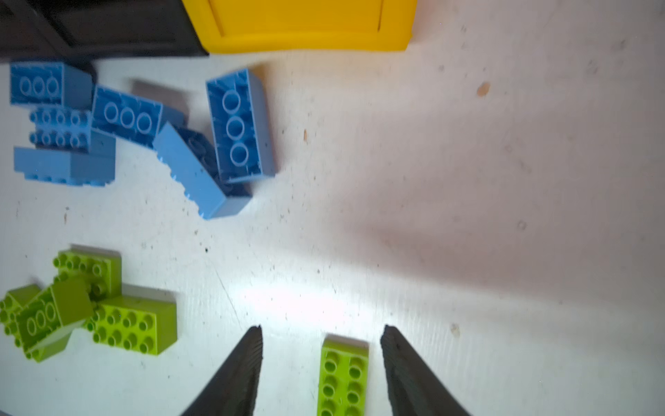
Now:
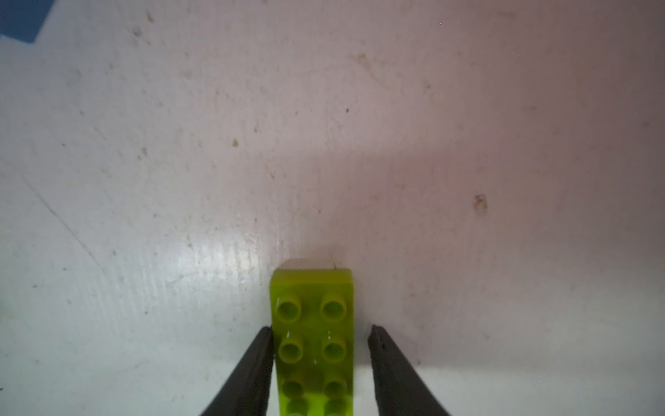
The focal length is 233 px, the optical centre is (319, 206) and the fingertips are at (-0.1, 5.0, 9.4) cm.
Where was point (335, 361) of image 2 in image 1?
[353, 404]
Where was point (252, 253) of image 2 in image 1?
[318, 330]
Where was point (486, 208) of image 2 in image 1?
[459, 333]
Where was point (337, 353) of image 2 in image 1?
[354, 399]
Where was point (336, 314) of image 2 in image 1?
[356, 376]
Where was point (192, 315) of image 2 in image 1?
[279, 359]
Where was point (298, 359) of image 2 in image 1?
[331, 397]
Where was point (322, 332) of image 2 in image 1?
[347, 384]
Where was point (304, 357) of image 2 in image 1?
[335, 397]
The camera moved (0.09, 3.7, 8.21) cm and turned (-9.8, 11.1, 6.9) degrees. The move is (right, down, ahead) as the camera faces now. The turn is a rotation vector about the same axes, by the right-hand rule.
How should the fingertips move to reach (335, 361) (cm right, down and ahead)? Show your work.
In image 1: (353, 404)
Lens distortion: small, but non-square pixels can throw off triangulation
Depth ≈ 8.6 cm
Right of the camera ≈ 0.6 cm
Down from the camera ≈ 5.4 cm
Offset = (right, down, depth) − fingertips = (0.6, 5.4, 8.6) − (-0.1, 5.0, 9.4) = (0.7, 0.4, -0.8) cm
Between the fingers? yes
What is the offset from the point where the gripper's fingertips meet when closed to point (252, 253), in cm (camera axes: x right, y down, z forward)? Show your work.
In image 1: (318, 330)
Lens distortion: small
Without the rotation = (318, 330) rotated by (9.8, -11.1, -6.9) degrees = (286, 286)
Disparity in x = 286 − 252 = 34 px
Pixels from centre = 286 − 319 = -33 px
Depth = (focal length × move right − pixels from centre × move ahead) / disparity = (233 × 0.09 − (-33) × 8.21) / 34 = (20.97 − (-270.93)) / 34 = 291.9 / 34 = 8.6 cm
Right of the camera = (x − centre x) × depth / focal length = (252 − 319) × 8.6 / 233 = -2.5 cm
Down from the camera = (y − centre y) × depth / focal length = (253 − 206) × 8.6 / 233 = 1.7 cm
Offset = (right, down, depth) − fingertips = (-2.5, 1.7, 8.6) − (-0.1, 5.0, 9.4) = (-2.4, -3.3, -0.8) cm
Between the fingers? no
